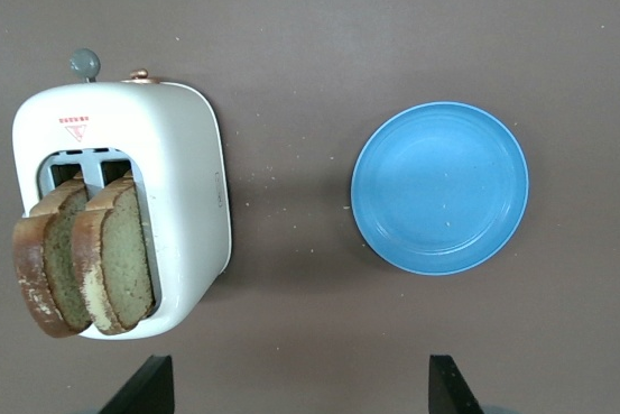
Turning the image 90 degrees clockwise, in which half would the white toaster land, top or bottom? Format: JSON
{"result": "top"}
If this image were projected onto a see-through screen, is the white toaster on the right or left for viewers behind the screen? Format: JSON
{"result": "right"}
